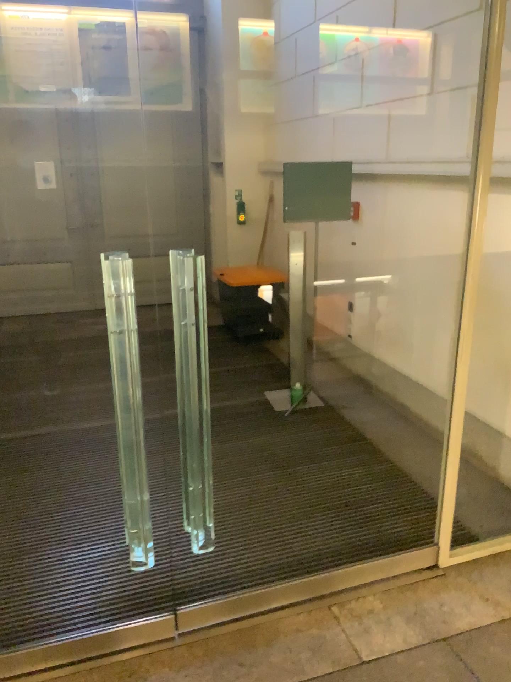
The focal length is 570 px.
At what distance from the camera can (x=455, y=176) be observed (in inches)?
136

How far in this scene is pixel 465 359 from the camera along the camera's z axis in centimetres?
236

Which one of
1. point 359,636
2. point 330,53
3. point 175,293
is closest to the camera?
point 175,293

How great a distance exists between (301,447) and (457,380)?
1.63 meters

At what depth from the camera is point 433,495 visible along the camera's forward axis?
3.25 metres

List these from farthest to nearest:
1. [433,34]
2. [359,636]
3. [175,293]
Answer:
[433,34], [359,636], [175,293]

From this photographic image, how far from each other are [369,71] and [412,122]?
0.75 m

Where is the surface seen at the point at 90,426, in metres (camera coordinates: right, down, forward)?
(-1.17, 0.66, 4.05)

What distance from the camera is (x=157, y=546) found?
2797mm

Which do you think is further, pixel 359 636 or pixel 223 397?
pixel 223 397

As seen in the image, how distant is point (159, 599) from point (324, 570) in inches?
29.7

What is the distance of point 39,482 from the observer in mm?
3387

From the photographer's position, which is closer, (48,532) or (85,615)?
(85,615)

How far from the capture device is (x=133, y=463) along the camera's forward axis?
2086mm

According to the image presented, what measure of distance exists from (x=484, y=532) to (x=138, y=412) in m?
1.92

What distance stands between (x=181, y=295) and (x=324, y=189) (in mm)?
2360

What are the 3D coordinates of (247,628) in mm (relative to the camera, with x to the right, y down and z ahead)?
(-28, 1195, 2307)

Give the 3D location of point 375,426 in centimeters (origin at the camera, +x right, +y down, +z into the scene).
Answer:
(86, 66, 406)

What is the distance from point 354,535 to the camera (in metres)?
2.89

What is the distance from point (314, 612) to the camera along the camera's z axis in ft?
7.81

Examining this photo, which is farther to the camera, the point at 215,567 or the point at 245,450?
the point at 245,450

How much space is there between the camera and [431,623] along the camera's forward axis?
7.64 ft

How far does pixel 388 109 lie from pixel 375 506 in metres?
2.78
